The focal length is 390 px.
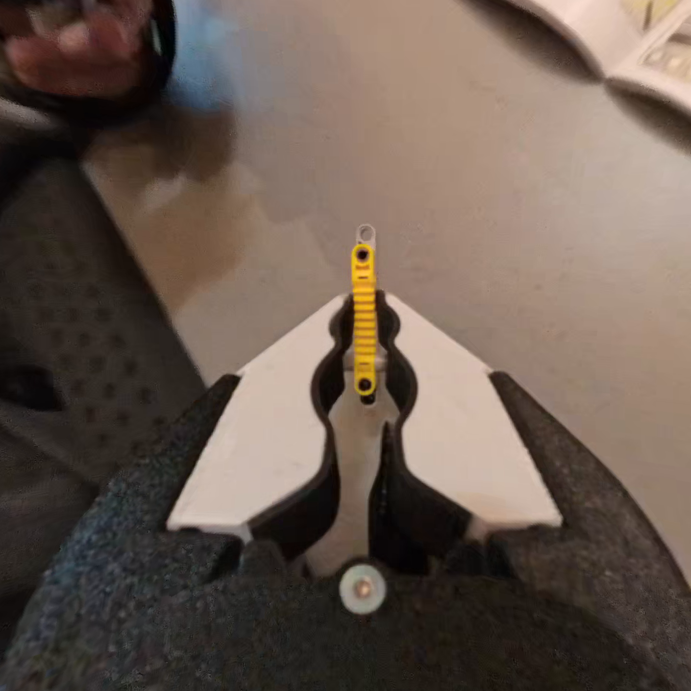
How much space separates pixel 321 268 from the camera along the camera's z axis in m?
0.22

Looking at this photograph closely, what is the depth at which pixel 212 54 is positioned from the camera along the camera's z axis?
10.27 inches

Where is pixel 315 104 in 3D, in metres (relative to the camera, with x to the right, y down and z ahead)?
(-0.016, -0.139, 0.224)

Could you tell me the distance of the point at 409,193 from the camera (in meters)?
0.20

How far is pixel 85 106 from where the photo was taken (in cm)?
26.9

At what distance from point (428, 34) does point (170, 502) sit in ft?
0.78

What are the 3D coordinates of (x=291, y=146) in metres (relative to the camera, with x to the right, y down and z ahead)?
(-0.030, -0.117, 0.230)

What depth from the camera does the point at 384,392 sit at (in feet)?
0.65

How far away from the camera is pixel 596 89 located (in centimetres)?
16.2

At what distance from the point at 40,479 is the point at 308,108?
0.27 m

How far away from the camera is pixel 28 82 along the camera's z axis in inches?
8.53

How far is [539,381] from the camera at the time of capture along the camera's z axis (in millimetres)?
166

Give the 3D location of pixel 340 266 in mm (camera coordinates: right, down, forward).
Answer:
(-2, -43, 212)

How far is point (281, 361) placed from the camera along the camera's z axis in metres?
0.10

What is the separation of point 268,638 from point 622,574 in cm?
4.9

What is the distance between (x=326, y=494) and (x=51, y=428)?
0.28 m

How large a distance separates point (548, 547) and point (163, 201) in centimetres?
29.3

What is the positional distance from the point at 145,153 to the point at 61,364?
15.7 cm
